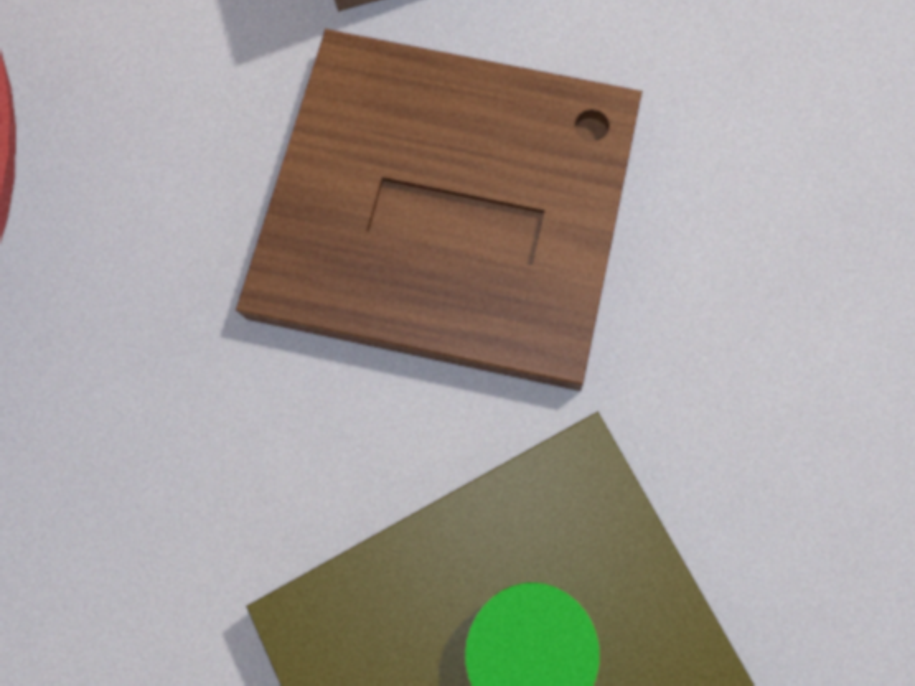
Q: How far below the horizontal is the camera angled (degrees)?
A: Approximately 76°.
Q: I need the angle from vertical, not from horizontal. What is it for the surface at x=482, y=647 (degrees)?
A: Approximately 90°.
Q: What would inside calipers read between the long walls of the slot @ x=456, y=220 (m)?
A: Approximately 0.017 meters.
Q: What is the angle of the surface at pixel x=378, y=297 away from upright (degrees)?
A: Approximately 90°.
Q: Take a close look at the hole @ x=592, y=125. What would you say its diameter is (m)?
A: Approximately 0.010 meters.
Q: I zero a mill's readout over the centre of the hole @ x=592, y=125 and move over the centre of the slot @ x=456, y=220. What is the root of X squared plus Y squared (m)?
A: Approximately 0.048 meters.
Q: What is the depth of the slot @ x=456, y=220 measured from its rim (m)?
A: Approximately 0.003 meters.
